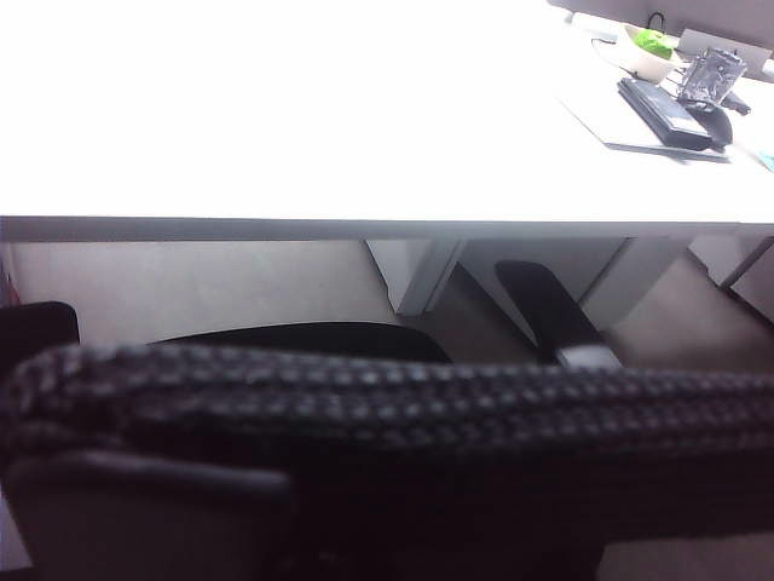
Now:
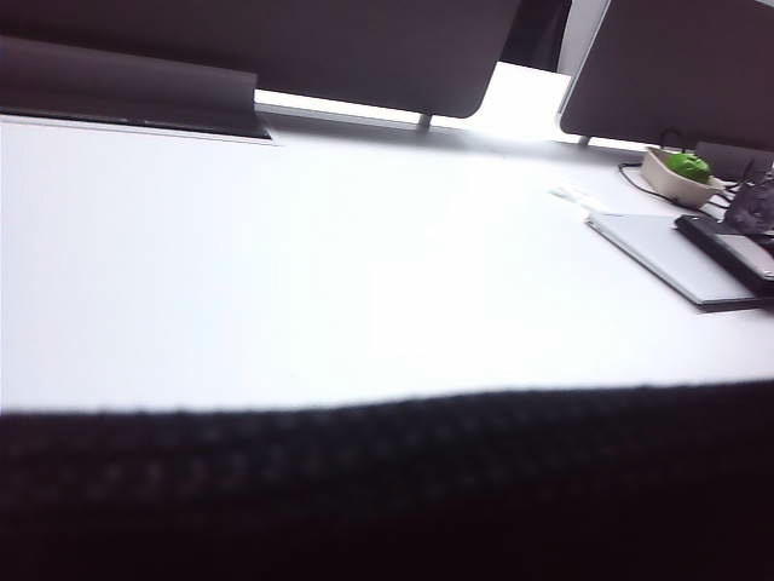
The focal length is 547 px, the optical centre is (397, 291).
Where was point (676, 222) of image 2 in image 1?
[618, 85]
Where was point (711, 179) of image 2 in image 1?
[673, 57]
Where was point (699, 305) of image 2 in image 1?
[608, 145]
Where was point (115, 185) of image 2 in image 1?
out of view
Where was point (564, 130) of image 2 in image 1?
[550, 3]
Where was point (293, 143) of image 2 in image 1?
out of view
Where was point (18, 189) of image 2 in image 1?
out of view
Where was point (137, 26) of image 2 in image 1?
out of view
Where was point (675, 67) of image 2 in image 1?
out of view
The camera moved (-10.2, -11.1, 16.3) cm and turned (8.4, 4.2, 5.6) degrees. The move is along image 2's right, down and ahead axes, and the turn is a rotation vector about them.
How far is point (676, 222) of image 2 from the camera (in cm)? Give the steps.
Match in image 1: (618, 85)
Lens distortion: small
Without the rotation = (618, 85) rotated by (-8.4, -4.2, -5.6) degrees = (548, 159)
Disparity in x = 548 − 676 = -128 px
Pixels from centre = 548 − 397 = 151 px
Depth = (focal length × move right − pixels from centre × move ahead) ÷ disparity = (547 × (-10.2) − 151 × 16.3) ÷ (-128) = (-5579.4 − 2461.3) ÷ (-128) = -8040.7 ÷ (-128) = 62.8 cm
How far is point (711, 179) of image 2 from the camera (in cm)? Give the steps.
Match in image 1: (673, 57)
Lens distortion: small
Without the rotation = (673, 57) rotated by (-8.4, -4.2, -5.6) degrees = (594, 131)
Disparity in x = 594 − 711 = -117 px
Pixels from centre = 594 − 397 = 197 px
Depth = (focal length × move right − pixels from centre × move ahead) ÷ disparity = (547 × (-10.2) − 197 × 16.3) ÷ (-117) = (-5579.4 − 3211.1) ÷ (-117) = -8790.5 ÷ (-117) = 75.1 cm
